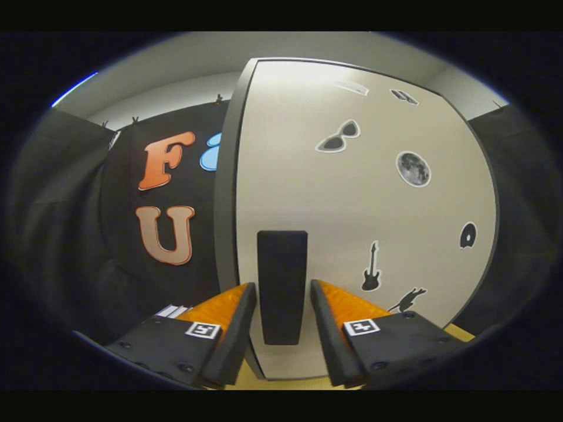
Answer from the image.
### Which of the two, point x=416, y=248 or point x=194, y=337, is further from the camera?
point x=416, y=248

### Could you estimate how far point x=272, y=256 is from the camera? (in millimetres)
around 151 mm

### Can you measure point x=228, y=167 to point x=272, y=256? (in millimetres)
around 94 mm

